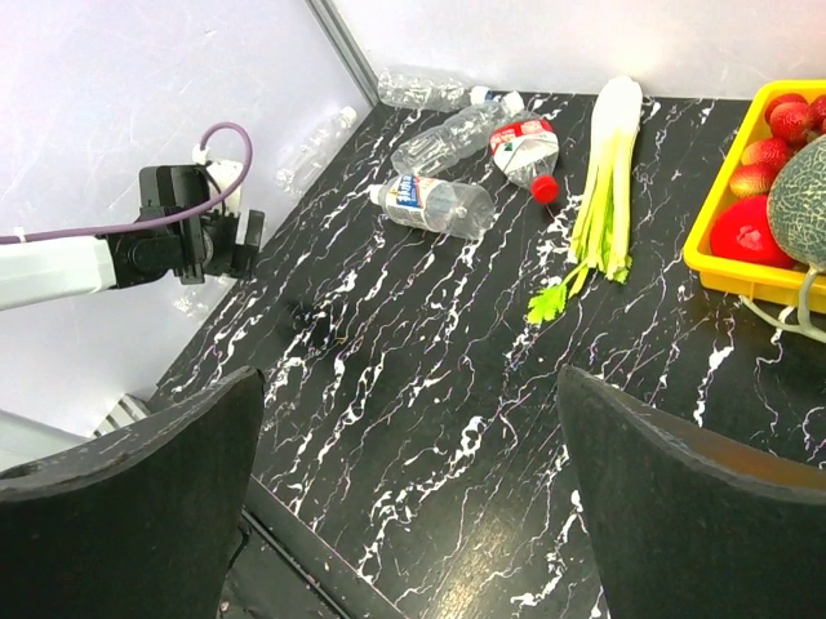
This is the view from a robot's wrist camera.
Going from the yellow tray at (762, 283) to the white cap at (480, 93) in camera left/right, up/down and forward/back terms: 20.2 cm to the left, 32.8 cm up and 36.8 cm forward.
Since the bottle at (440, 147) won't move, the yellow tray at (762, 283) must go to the left in the image to meet it.
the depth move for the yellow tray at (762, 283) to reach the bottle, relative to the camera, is farther
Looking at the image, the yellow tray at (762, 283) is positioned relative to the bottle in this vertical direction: down.
